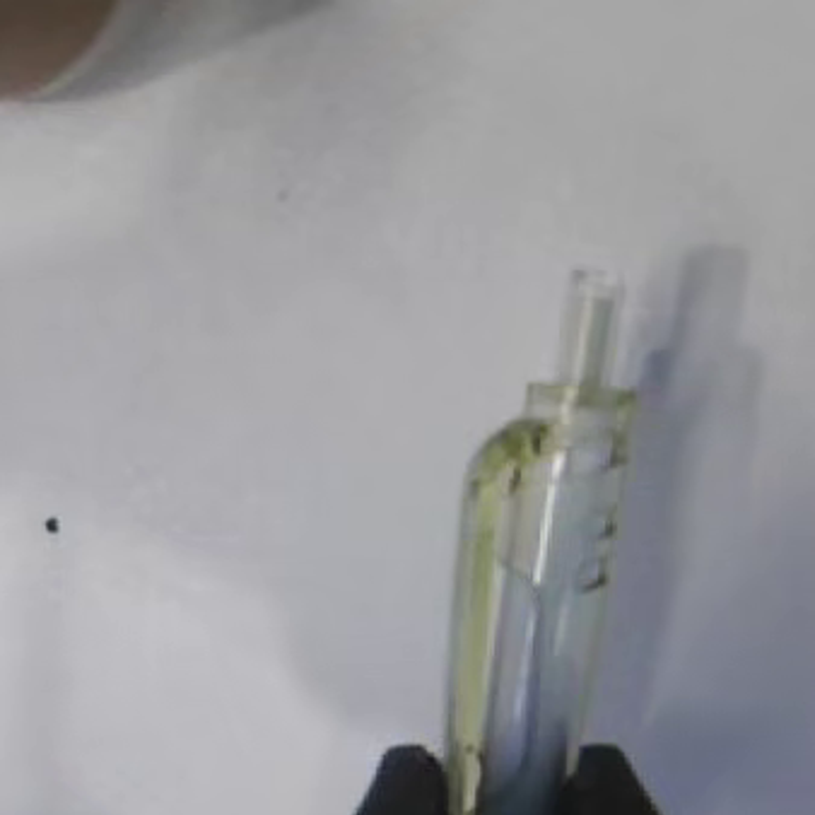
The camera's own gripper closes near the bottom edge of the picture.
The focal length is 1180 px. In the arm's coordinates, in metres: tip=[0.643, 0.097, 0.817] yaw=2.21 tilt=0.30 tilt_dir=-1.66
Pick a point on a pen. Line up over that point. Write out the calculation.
Pen: pixel (529, 604)
Where the gripper would land: (529, 708)
Offset right in the picture ≈ 0.003 m
Offset up in the picture ≈ 0.017 m
Picture right, in the arm's axes = (cos(yaw), sin(yaw)) = (cos(2.21), sin(2.21)) = (-0.597, 0.803)
Picture up, in the arm's axes = (-sin(yaw), cos(yaw)) = (-0.803, -0.597)
Move = offset right × picture right + offset up × picture up = 0.003 × (-0.597, 0.803) + 0.017 × (-0.803, -0.597) = (-0.015, -0.008) m
New position = tip + move = (0.643, 0.097) + (-0.015, -0.008) = (0.628, 0.089) m
Distance to move = √((-0.015)² + (-0.008)²) = 0.017 m
Already lined up (within 0.02 m)? 0.017 < 0.02, so yes
